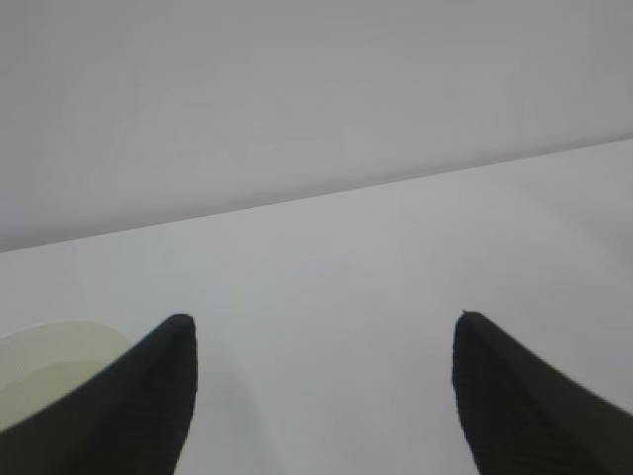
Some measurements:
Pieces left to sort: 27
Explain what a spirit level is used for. A spirit level is used to check whether a surface is perfectly horizontal or vertical.
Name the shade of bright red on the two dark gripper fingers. They're black, not red
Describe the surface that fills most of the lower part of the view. It is a plain, pale grey or white flat surface.
Checking: how far is the point @ <49, 372> from my camera right now? Measure in inches. Tell me briefly. 8.1 inches or so.
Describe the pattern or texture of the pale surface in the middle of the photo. Plain and smooth
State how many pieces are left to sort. There are 27 pieces left to sort.
